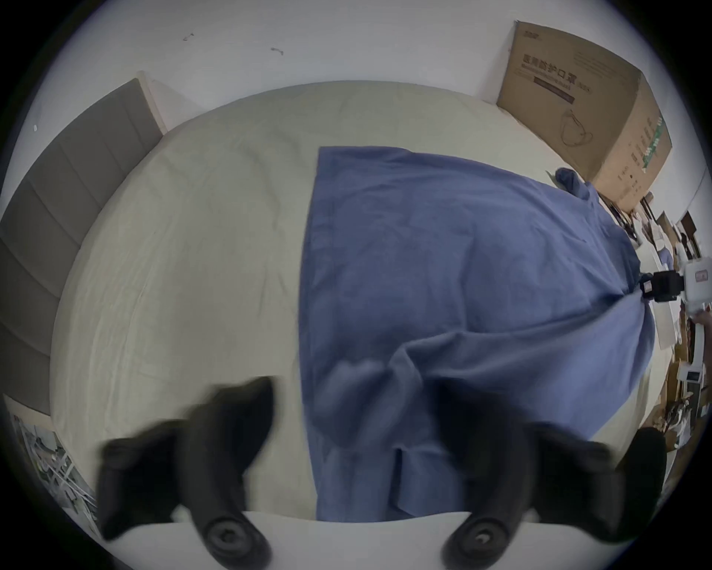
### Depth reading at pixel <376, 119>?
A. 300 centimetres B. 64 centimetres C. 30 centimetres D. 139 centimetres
C. 30 centimetres

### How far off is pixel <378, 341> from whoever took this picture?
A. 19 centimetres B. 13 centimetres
B. 13 centimetres

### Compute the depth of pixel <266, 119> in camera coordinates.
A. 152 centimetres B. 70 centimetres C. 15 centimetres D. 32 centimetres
D. 32 centimetres

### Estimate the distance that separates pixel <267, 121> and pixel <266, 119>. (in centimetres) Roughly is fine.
2 centimetres.

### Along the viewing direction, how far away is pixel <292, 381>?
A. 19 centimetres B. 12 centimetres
B. 12 centimetres

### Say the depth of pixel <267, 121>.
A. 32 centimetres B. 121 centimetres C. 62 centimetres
A. 32 centimetres

